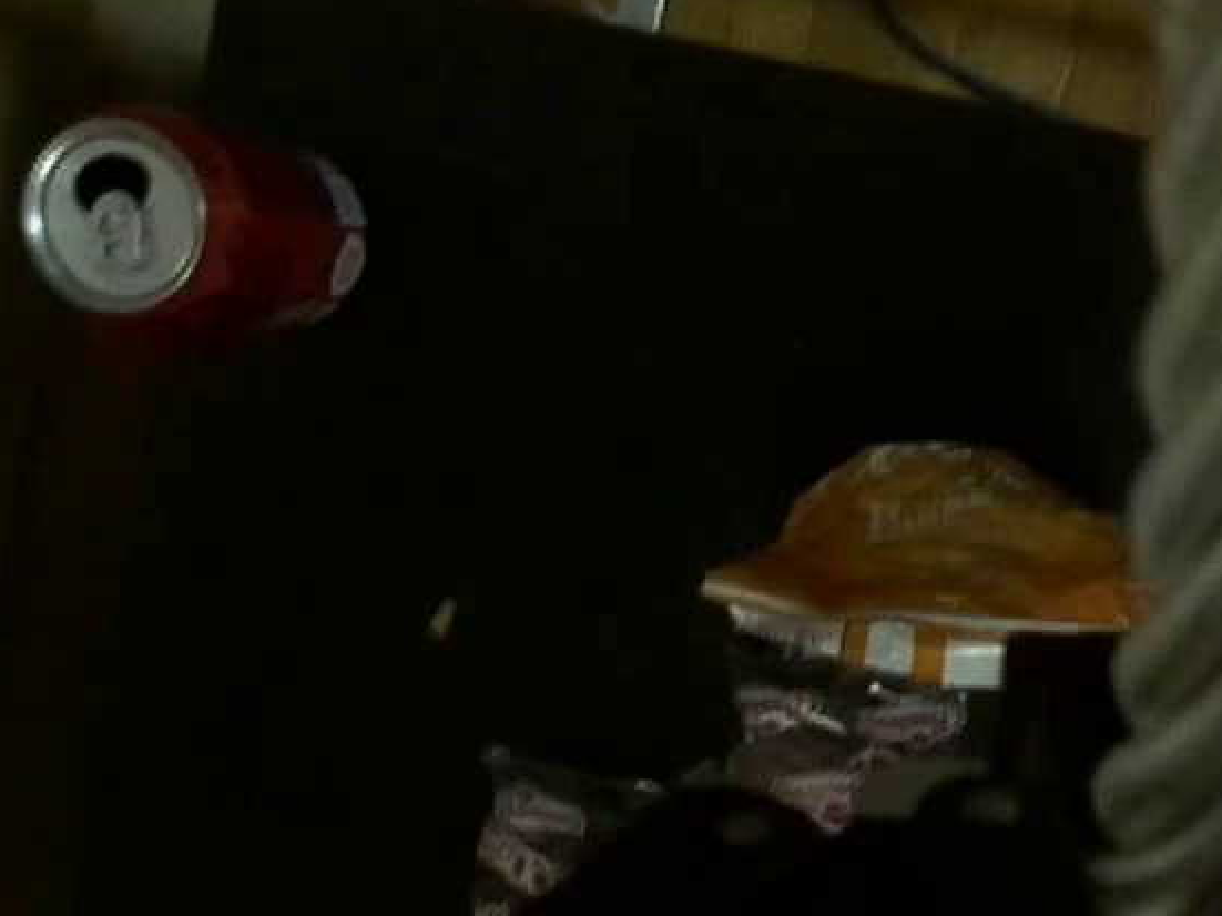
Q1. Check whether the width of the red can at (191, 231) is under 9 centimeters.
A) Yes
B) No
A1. A) Yes

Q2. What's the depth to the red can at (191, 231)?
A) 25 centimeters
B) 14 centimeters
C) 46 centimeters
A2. C) 46 centimeters

